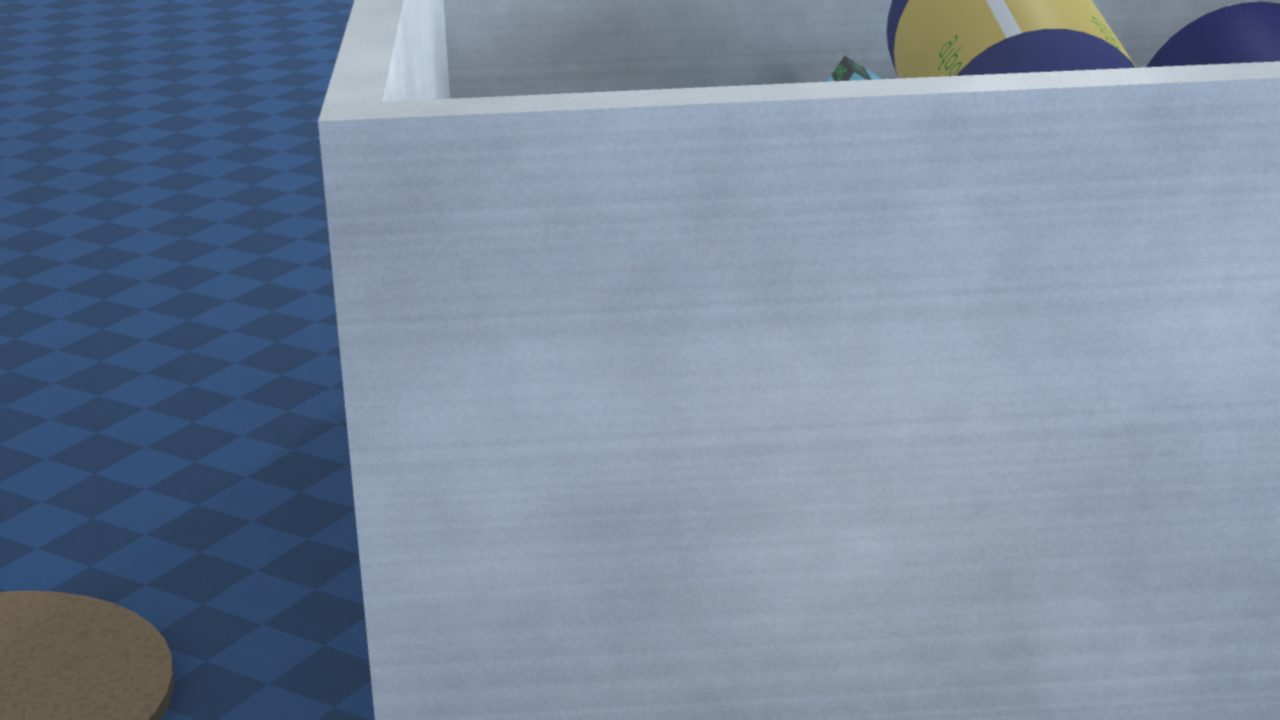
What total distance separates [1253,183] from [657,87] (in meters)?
0.311

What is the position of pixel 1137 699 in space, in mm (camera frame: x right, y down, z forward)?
(108, 73, 448)

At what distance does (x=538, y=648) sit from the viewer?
0.435 m

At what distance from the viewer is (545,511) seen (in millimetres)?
422

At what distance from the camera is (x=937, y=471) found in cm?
42.4

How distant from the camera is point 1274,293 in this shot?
41.2cm

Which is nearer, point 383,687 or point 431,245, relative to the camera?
point 431,245

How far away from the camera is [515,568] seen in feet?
1.401

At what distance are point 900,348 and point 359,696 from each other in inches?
7.24

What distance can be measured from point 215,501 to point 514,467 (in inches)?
8.98

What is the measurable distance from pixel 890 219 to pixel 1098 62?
0.425 ft

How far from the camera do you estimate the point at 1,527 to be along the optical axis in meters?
0.610

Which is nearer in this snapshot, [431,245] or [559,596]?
[431,245]

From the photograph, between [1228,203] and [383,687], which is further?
[383,687]

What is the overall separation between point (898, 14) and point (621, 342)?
0.694 feet

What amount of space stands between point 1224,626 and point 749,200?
143 millimetres

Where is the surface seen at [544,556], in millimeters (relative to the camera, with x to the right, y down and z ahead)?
(-20, 40, 426)

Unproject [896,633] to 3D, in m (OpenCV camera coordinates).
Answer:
(0.054, 0.058, 0.438)

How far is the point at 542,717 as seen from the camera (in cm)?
44.1

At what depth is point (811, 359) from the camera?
412 millimetres

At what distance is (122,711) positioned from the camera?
50.9cm
